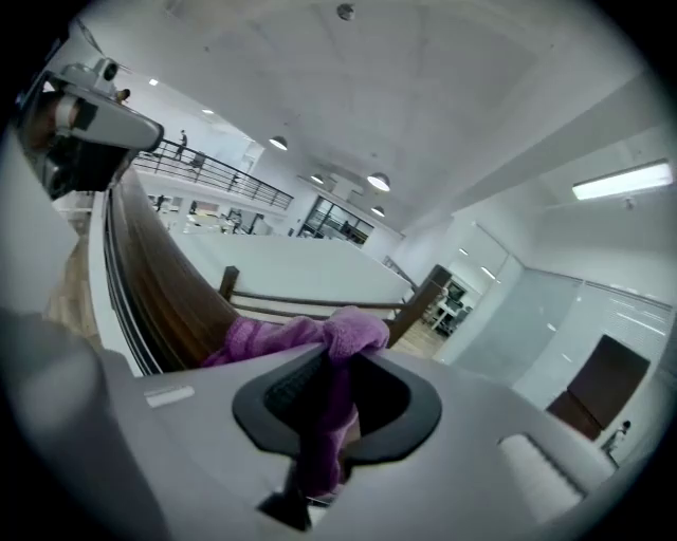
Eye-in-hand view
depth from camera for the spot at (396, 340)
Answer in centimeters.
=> 135.1 centimeters or so.
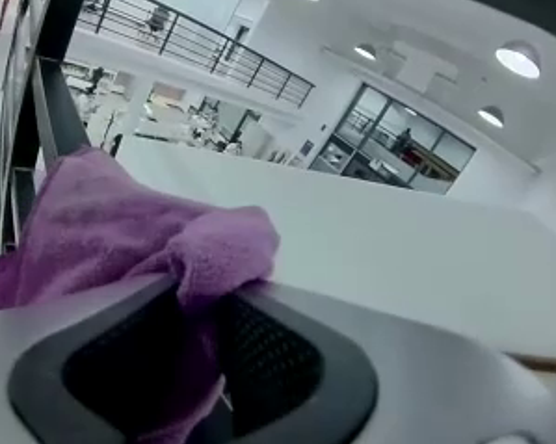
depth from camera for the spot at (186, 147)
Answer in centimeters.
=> 227.3 centimeters or so.
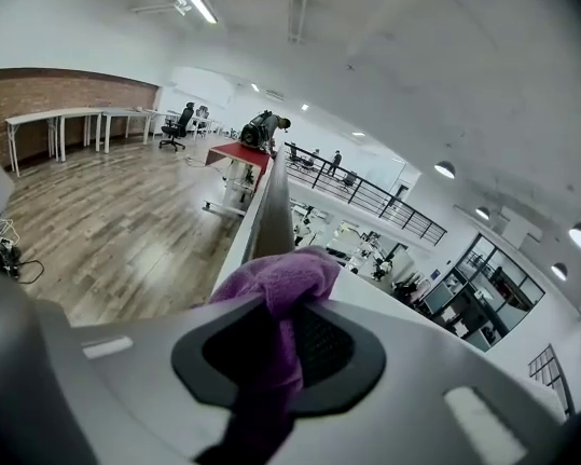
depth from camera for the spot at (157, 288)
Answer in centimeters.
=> 93.3 centimeters or so.
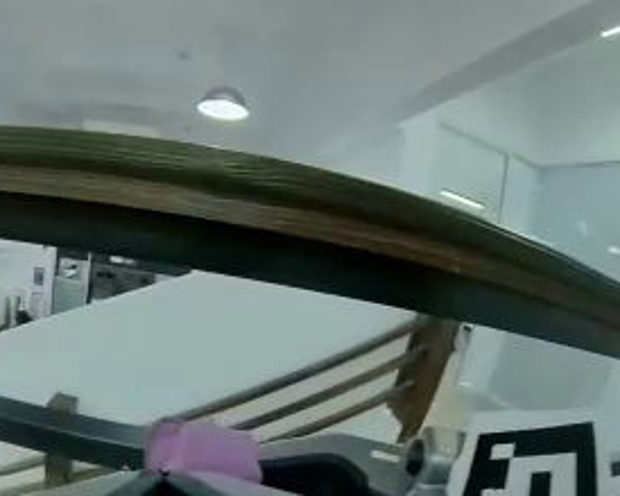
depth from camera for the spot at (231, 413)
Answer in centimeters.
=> 163.7 centimeters or so.
